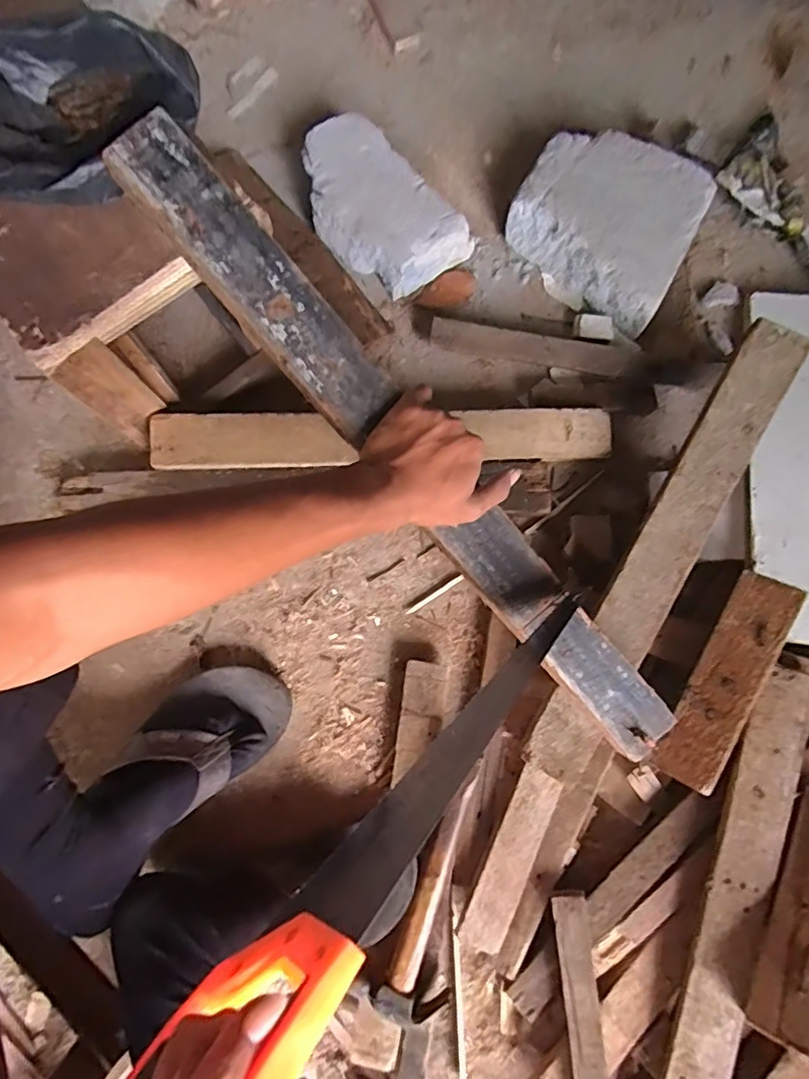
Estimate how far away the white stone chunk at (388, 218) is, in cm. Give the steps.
Endpoints: (307, 131), (444, 274)
True span ≈ 23.6 cm
Apparent span = √((444 − 307)² + (274 − 131)²) = 198 px
Focal length ≈ 570 px
Depth = focal length × true span / apparent span = 570 × 23.6 / 198 = 67.9 cm
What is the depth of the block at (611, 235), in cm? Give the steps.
Endpoints: (656, 144), (568, 306)
True span ≈ 21.8 cm
Apparent span = √((656 − 568)² + (306 − 144)²) = 184 px
Depth = focal length × true span / apparent span = 570 × 21.8 / 184 = 67.5 cm
